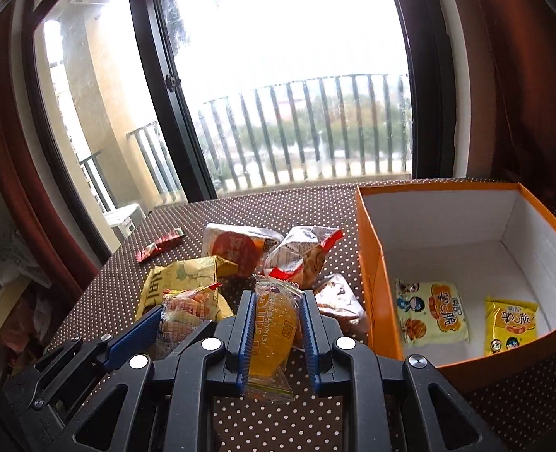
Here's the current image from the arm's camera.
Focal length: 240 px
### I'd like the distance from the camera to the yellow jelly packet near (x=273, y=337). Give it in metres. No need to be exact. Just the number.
0.10

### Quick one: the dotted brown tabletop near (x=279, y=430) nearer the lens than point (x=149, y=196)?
yes

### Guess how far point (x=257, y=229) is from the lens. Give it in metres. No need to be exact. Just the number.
0.37

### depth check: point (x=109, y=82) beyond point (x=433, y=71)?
yes

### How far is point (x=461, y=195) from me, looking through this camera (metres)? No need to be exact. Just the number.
0.26

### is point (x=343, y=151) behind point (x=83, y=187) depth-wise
no

